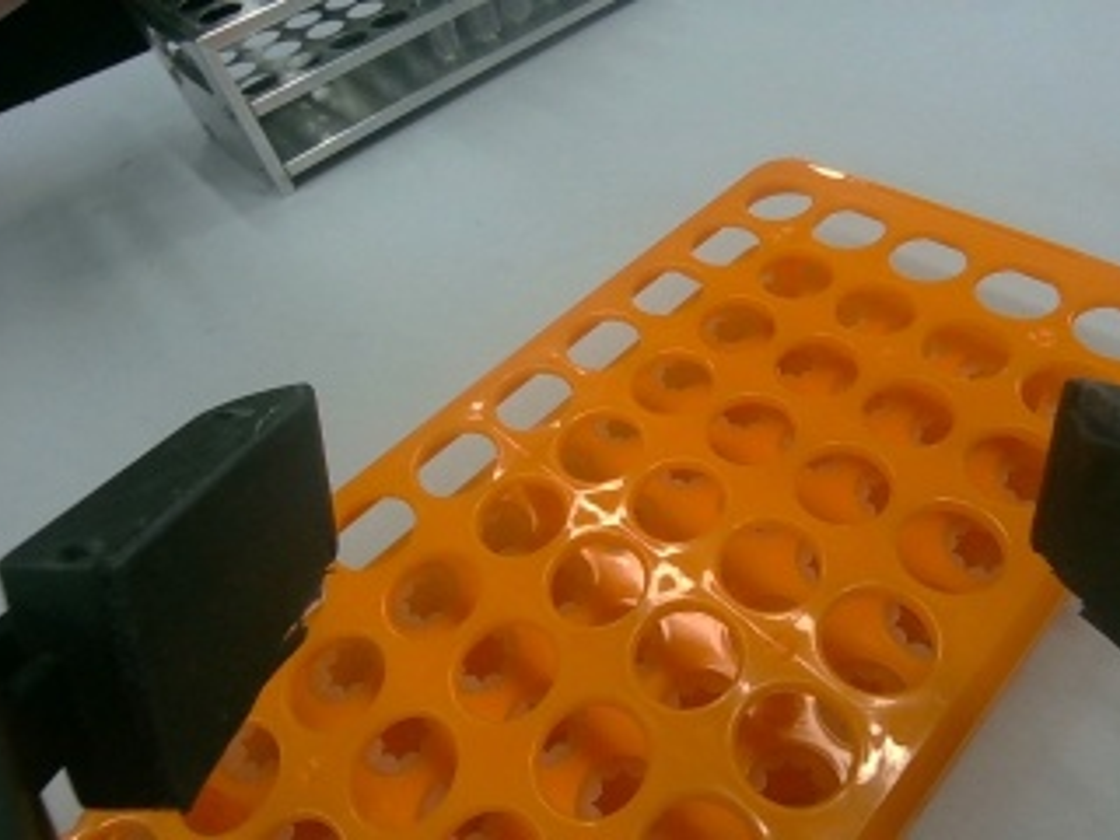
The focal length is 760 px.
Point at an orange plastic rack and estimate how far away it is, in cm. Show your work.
Pixel: (677, 628)
Edge pixels: (442, 413), (927, 793)
Span in pixels = sqrt((927 - 442)^2 + (793 - 413)^2) = 616 px
Physical span: about 12.1 cm
Depth = focal length * physical span / span in pixels = 760 * 12.1 / 616 = 14.9 cm
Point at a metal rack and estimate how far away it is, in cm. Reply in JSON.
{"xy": [299, 71], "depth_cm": 33.2}
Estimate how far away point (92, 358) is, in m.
0.295
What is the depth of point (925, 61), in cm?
33.7
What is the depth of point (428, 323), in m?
0.275
